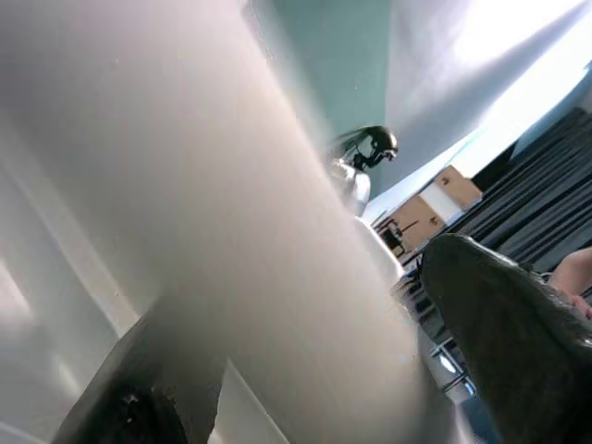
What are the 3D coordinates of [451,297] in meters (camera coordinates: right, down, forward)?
(0.035, 0.017, 0.086)

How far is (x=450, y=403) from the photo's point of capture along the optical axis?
8.3cm

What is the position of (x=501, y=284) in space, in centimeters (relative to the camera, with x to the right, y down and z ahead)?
(3.9, 1.2, 7.2)

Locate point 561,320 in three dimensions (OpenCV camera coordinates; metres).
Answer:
(0.043, 0.016, 0.061)

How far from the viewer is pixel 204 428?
0.228 feet

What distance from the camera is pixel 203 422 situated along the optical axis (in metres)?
0.070

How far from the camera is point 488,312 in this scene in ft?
0.239

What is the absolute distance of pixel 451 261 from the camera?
3.56 inches

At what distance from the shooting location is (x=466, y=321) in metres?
0.079

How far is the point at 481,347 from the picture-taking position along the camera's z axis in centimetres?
7.4

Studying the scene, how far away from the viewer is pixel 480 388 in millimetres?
75

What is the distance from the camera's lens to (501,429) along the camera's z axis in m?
0.070

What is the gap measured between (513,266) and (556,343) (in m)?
0.020
